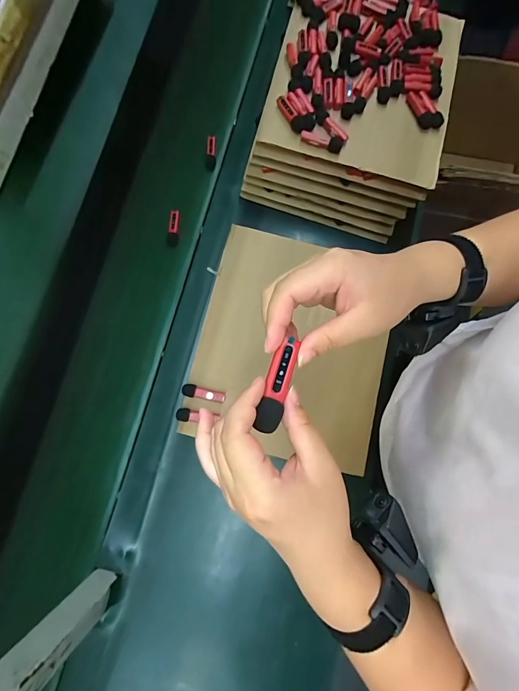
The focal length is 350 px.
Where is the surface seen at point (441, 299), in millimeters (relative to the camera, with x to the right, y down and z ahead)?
(153, -39, 285)

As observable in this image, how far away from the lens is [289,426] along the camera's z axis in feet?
0.754

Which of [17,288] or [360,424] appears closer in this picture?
[360,424]

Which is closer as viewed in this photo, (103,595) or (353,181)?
(103,595)

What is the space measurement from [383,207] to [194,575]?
0.720 m

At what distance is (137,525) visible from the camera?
58.7 centimetres

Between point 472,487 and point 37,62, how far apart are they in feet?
1.364

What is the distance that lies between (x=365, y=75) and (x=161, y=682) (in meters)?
1.019

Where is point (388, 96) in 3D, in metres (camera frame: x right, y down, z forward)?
(0.215, -0.412, 0.565)

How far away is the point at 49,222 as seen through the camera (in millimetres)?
734

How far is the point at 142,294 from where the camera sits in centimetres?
62.9

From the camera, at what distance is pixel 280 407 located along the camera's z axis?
0.746ft

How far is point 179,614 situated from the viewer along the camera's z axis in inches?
23.36

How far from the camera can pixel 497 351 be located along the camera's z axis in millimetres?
247

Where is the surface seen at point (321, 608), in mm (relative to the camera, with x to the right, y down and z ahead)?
(44, 181, 242)

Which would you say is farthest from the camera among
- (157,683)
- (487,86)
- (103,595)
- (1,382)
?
(487,86)

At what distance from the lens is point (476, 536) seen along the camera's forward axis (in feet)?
0.720

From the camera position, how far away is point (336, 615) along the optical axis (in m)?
0.240

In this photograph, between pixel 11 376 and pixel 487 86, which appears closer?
pixel 11 376

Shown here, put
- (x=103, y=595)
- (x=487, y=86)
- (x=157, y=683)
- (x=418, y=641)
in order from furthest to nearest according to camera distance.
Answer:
(x=487, y=86) → (x=157, y=683) → (x=103, y=595) → (x=418, y=641)

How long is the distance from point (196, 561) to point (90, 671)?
204 mm

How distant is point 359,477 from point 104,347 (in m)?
0.456

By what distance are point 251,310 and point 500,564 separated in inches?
18.38
